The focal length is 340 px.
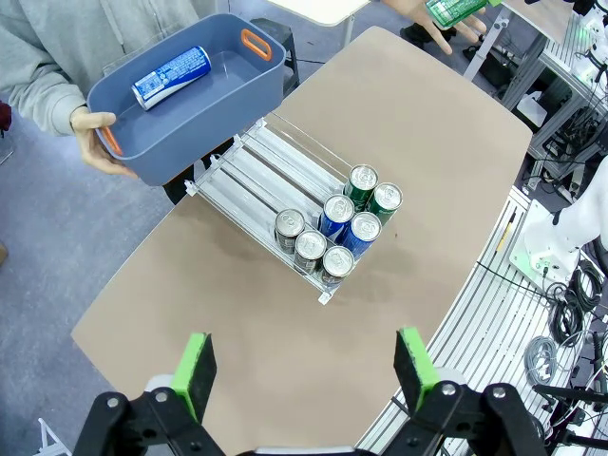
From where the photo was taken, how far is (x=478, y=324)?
2.593 ft

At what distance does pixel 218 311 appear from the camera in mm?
640

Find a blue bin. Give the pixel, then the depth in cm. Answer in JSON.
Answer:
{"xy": [205, 110], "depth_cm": 43.9}

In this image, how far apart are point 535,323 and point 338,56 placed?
0.94 metres

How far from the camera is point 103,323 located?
2.008ft

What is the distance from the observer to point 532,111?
1.65 meters

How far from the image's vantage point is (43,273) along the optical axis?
1451 millimetres

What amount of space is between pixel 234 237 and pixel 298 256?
7.06 inches

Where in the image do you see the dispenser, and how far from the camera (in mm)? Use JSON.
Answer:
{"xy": [254, 171], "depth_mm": 730}

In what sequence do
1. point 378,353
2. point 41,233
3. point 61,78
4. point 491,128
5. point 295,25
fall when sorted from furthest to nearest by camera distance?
point 295,25 → point 41,233 → point 491,128 → point 378,353 → point 61,78

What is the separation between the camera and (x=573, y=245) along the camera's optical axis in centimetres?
69.0

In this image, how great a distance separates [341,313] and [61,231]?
5.457ft

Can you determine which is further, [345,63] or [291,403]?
[345,63]

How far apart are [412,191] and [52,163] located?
80.02 inches

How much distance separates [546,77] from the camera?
169.1 cm

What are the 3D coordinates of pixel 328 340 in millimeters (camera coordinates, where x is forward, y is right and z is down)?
(635, 44, 211)

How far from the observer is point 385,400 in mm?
602

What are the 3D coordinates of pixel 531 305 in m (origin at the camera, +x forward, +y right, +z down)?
(0.814, 0.647, 0.213)
